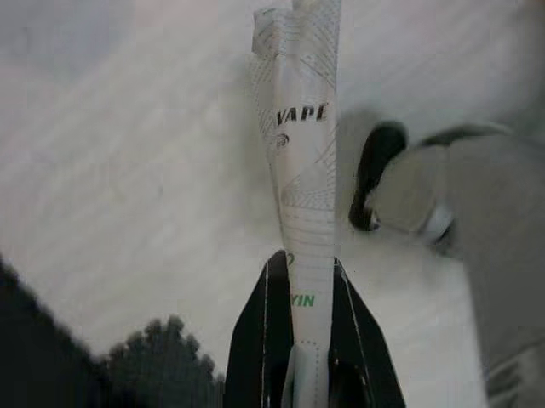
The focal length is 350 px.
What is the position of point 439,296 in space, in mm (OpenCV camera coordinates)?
(273, 156, 576)

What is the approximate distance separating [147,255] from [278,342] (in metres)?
0.60

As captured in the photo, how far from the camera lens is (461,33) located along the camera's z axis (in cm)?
50.7

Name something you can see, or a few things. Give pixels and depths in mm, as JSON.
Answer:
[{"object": "flattened white paper wrapper", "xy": [303, 161], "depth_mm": 73}]

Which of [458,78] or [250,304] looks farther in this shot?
[458,78]

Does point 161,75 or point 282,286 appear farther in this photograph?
point 161,75

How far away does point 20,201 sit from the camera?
2.073 ft

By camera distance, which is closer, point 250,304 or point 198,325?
point 250,304

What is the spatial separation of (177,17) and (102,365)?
0.67m

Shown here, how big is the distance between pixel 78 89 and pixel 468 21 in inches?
24.57

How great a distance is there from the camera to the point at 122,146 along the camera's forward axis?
1.920 ft

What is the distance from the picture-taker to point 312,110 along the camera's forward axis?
7.5 centimetres

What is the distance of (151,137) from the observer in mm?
576

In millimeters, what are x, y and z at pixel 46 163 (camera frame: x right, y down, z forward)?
(-410, -71, 612)

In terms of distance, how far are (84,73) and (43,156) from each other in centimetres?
16.7

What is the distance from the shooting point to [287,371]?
0.07 m

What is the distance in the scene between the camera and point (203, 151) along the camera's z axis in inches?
22.51

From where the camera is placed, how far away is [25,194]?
2.062 feet
